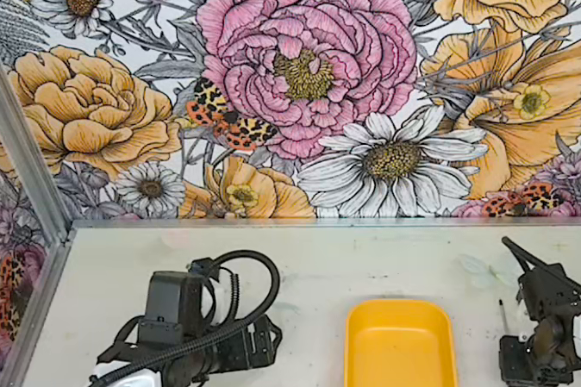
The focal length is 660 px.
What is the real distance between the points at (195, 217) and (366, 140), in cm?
37.8
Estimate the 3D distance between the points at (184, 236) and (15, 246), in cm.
28.5
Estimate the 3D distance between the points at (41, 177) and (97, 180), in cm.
9.4
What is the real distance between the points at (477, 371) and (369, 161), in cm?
41.8
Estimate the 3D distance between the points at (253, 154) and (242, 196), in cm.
10.6
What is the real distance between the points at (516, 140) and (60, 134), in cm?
78.7
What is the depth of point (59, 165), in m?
1.18
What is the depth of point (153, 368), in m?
0.64
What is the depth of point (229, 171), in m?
1.19
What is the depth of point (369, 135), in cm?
113.3
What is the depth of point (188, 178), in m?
1.20
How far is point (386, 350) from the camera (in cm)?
104.8
